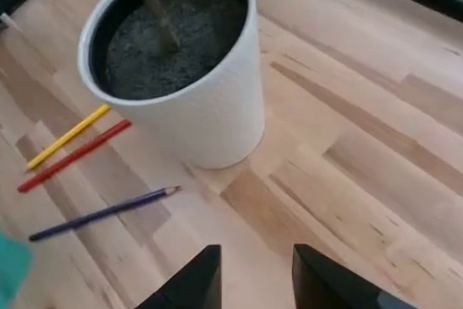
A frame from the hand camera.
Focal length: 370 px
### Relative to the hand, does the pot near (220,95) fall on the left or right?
Left, I think.

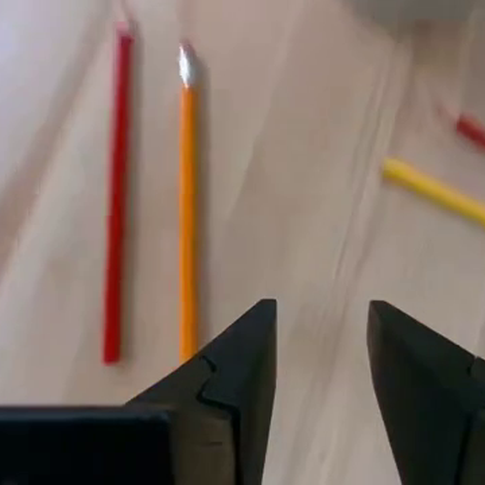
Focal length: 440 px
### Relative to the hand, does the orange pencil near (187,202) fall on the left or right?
Left, I think.

